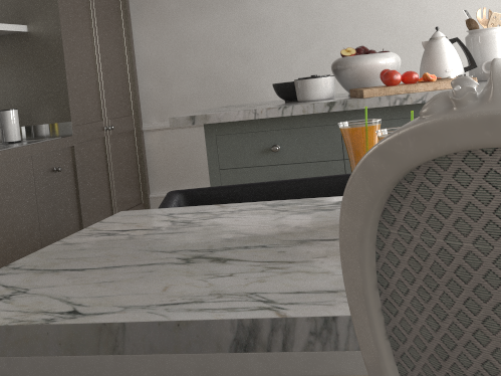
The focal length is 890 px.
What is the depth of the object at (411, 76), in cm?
325.6
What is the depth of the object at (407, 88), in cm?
327.0
